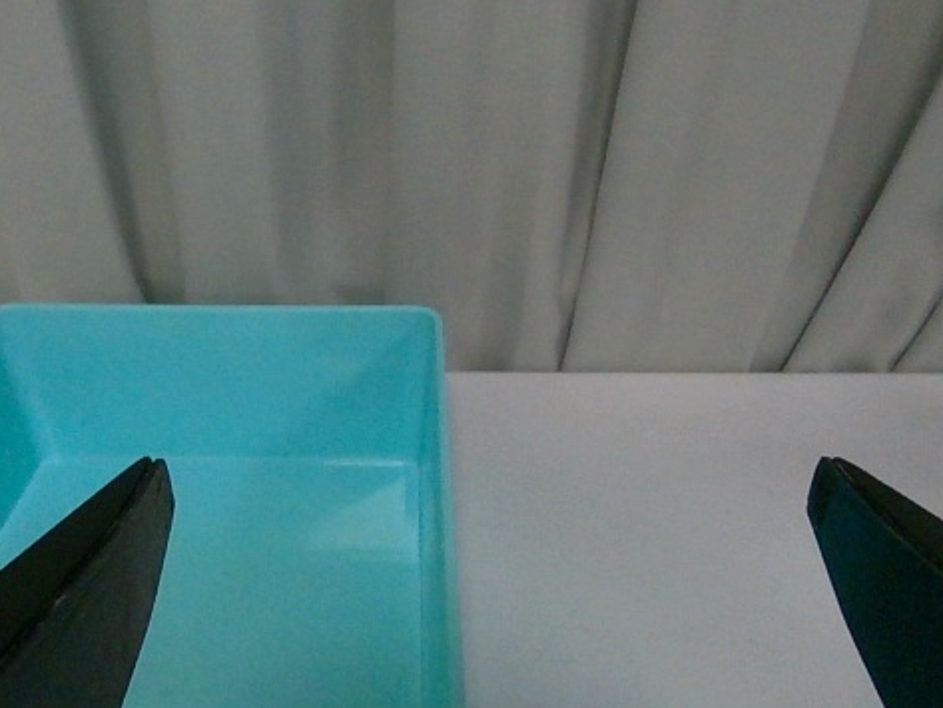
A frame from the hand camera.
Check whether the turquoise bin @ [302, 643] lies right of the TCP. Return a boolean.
false
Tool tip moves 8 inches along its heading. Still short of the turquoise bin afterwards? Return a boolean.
false
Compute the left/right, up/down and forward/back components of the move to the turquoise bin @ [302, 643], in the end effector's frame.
left: 2.2 inches, down: 9.8 inches, forward: 6.2 inches
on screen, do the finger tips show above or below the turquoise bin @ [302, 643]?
above
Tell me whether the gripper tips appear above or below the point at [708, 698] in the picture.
above
